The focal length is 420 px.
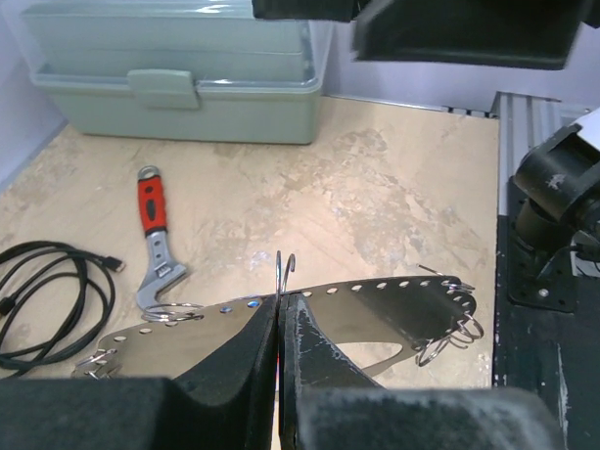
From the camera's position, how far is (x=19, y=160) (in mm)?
687

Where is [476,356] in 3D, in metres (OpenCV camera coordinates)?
(0.186, 0.139, 0.435)

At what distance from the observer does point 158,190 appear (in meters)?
0.60

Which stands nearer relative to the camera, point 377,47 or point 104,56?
point 377,47

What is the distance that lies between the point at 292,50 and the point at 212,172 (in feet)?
0.69

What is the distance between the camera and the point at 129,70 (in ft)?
1.88

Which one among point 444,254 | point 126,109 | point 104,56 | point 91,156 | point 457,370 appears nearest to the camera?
point 457,370

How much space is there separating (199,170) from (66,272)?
22.8 centimetres

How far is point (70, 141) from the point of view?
0.70 m

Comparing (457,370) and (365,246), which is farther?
(365,246)

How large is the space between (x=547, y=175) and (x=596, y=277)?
0.16 m

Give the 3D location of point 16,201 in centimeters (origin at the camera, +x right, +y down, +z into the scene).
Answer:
(-42.0, -3.5, 62.6)

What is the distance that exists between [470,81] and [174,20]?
474 millimetres

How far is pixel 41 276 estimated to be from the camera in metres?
0.54

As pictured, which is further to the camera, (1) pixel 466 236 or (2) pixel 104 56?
(2) pixel 104 56

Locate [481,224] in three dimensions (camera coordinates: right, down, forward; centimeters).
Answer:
(23.6, 0.0, 54.1)

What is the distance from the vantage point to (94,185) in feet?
2.08

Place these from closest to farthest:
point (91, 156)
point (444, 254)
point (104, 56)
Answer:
point (444, 254) < point (104, 56) < point (91, 156)

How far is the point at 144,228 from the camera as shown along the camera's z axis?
55.6 cm

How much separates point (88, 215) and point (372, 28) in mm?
566

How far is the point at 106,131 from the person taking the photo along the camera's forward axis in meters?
0.69

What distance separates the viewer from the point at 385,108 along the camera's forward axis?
0.70 metres

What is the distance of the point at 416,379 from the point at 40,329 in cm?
42.8
